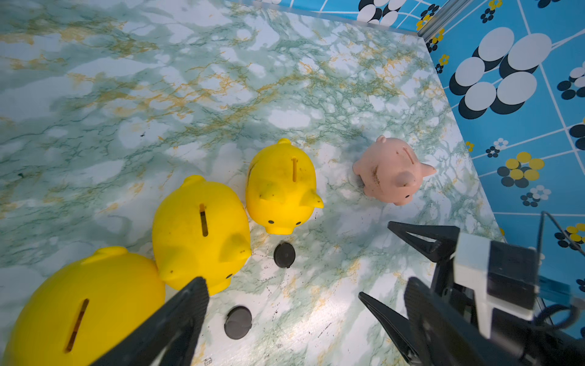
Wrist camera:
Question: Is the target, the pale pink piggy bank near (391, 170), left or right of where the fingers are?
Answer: Right

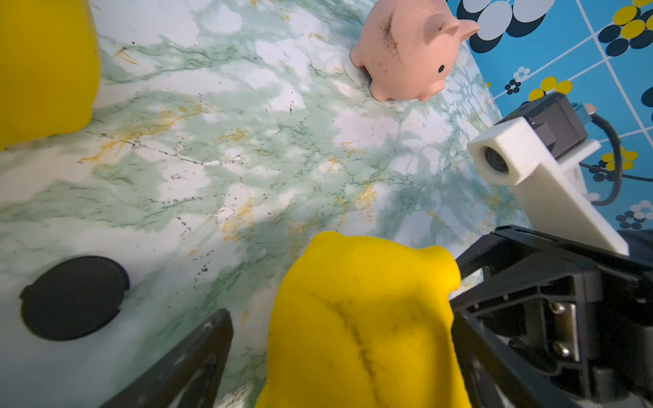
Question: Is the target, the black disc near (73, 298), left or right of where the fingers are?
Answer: Left

